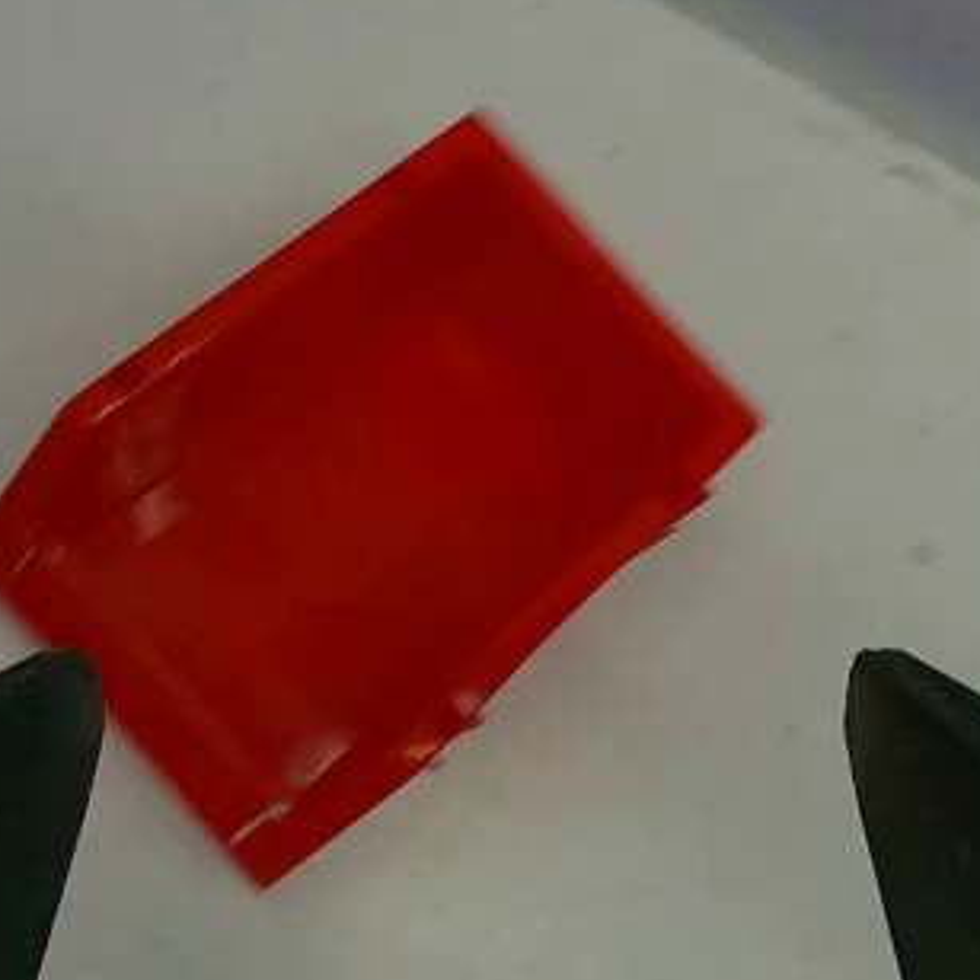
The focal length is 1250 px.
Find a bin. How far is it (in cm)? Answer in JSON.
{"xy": [368, 496], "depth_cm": 38.5}
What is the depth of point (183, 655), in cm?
35.9
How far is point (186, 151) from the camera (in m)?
0.401
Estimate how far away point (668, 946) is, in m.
0.377
